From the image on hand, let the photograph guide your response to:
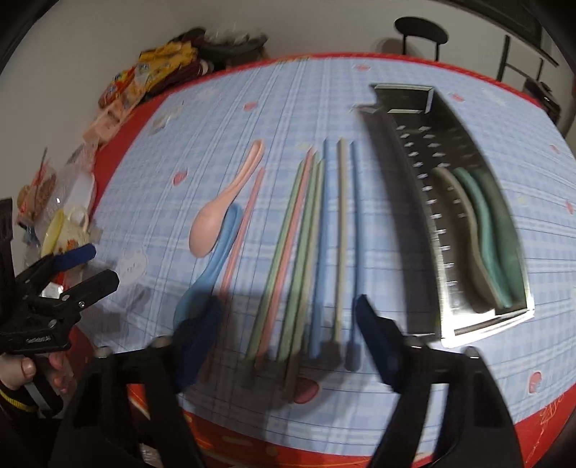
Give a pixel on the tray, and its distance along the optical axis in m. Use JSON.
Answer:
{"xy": [441, 204], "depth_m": 0.174}

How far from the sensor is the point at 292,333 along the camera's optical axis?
16.4cm

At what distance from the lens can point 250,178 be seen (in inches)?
9.45

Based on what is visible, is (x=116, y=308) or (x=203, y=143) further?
(x=203, y=143)

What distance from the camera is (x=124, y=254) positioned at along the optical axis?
0.25 metres

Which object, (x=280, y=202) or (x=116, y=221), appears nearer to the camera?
(x=280, y=202)

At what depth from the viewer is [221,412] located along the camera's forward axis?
14.6cm

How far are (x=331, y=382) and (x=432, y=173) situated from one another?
0.22 meters

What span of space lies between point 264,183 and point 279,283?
0.11 meters

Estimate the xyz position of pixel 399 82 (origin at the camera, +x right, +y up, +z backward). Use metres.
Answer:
(0.190, 0.263, -0.266)

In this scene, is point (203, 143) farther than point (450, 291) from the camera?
Yes

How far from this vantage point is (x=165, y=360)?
6.4 cm

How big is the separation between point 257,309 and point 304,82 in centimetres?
35.8

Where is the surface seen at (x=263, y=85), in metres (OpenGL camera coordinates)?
(-0.043, 0.283, -0.335)

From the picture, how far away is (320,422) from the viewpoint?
128mm

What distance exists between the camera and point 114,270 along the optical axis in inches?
9.55

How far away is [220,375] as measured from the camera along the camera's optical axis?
6.34 inches

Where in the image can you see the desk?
(414,64)
